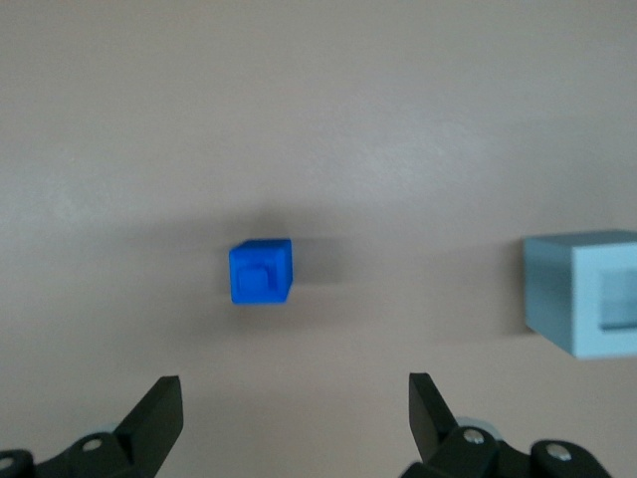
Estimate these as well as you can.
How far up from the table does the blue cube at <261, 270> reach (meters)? 0.070 meters
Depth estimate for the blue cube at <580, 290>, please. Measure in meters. 0.296 meters
